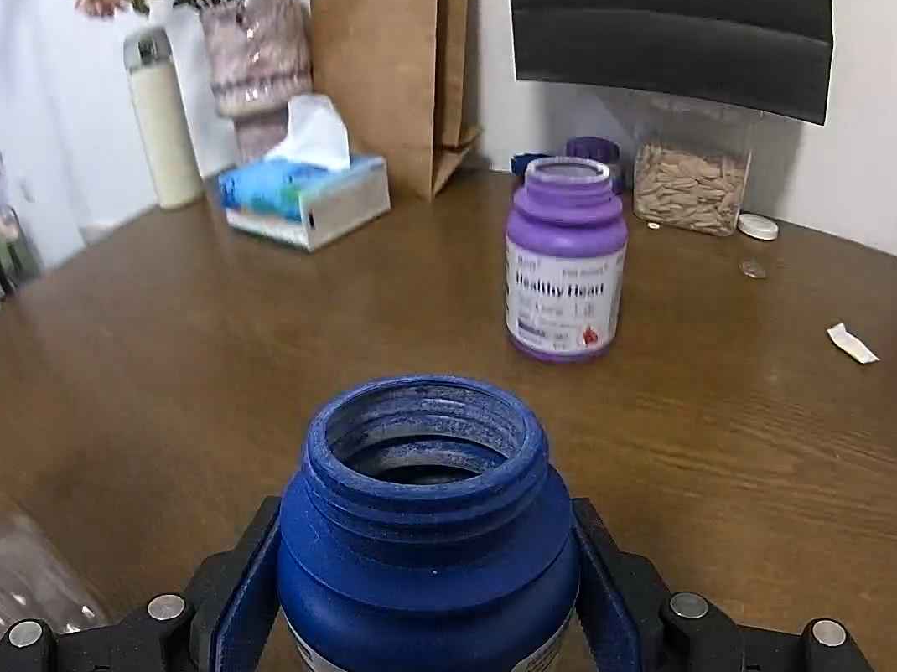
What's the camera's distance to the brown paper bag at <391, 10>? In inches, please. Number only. 16.3
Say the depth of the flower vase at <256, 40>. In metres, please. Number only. 0.468
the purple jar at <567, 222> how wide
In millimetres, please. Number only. 59
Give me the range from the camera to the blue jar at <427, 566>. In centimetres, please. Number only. 7.7
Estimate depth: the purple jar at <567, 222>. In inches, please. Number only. 8.8
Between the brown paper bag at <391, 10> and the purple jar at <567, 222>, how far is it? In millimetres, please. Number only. 356
